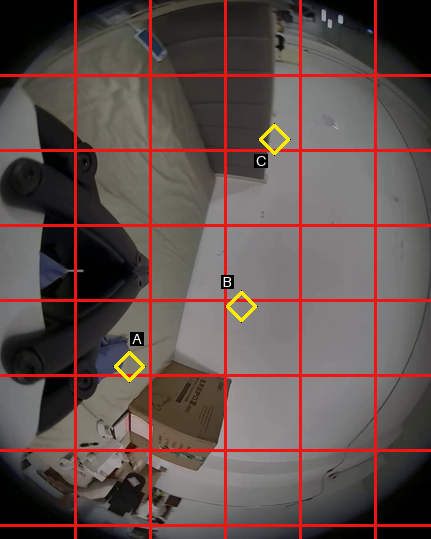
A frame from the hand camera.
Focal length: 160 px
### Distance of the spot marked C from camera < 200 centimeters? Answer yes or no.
Yes

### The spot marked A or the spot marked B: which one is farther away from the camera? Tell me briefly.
That's the spot marked B.

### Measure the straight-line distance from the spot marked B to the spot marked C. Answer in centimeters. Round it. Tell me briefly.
They're about 142 centimeters apart.

